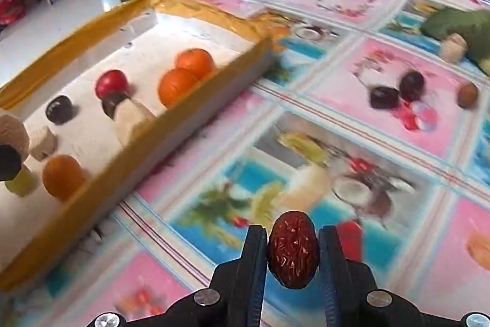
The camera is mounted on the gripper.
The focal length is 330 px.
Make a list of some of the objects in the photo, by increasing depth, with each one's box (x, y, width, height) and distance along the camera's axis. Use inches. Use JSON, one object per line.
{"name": "orange fruit", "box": [42, 155, 44, 47], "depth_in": 7.3}
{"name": "orange fruit", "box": [157, 68, 42, 40], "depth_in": 9.3}
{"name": "orange fruit", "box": [175, 49, 40, 31], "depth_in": 10.3}

